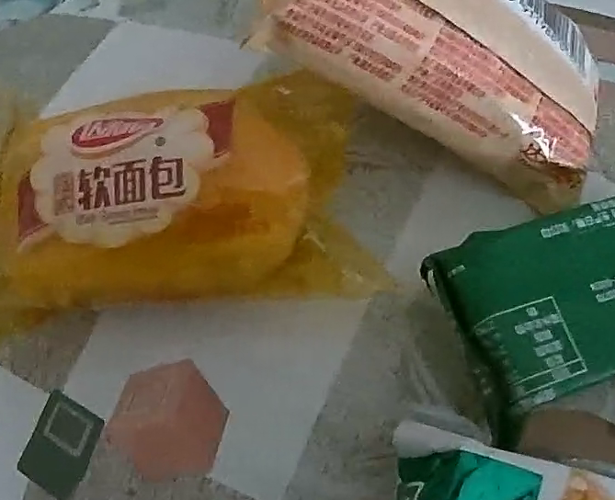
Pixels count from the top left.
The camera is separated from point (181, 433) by 136 mm.
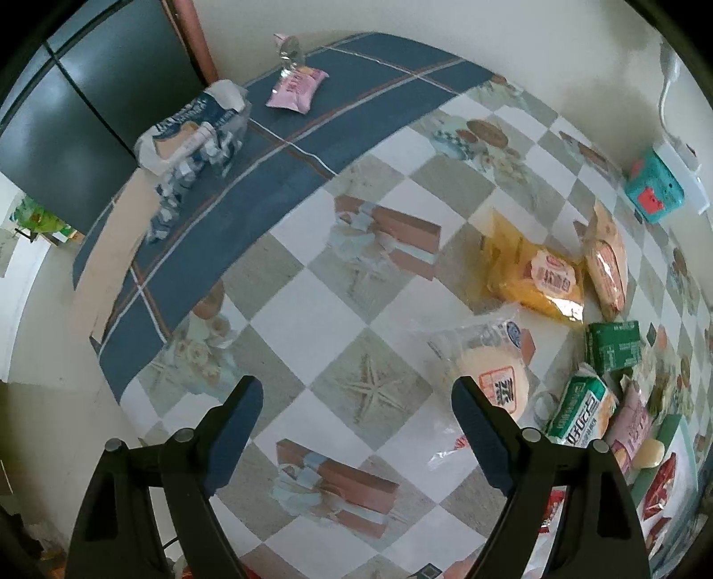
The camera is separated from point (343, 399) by 187 mm.
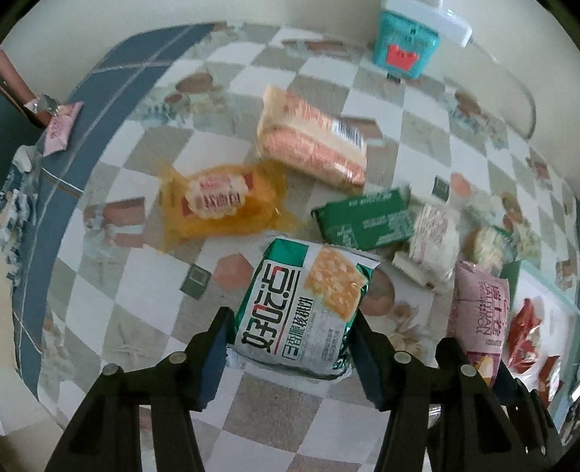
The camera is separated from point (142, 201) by 198 mm.
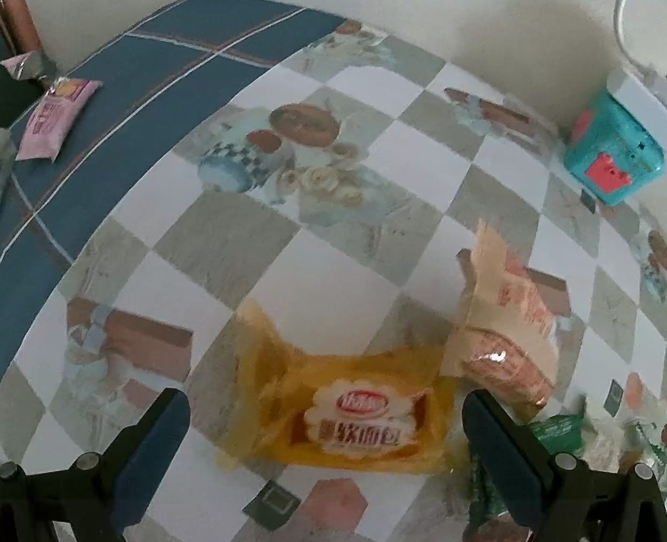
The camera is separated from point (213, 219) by 189 mm.
